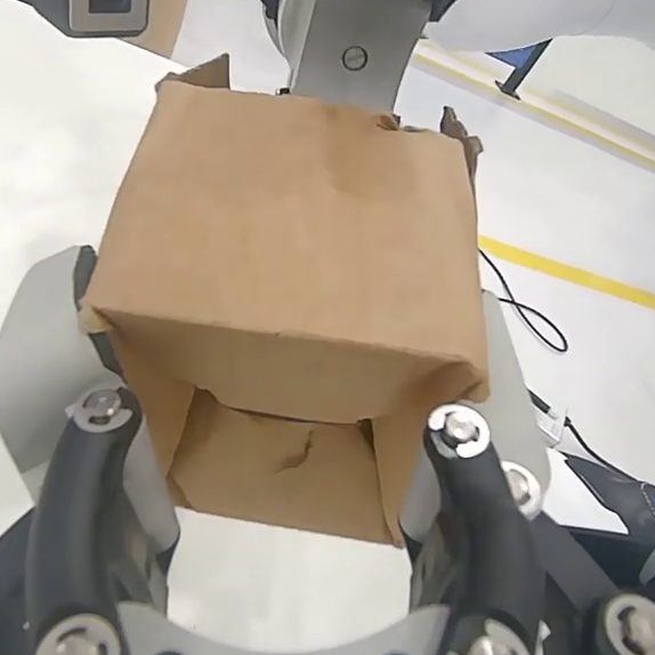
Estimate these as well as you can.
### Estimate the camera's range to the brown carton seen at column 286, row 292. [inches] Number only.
4.2

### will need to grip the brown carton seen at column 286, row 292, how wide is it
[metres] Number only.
0.078

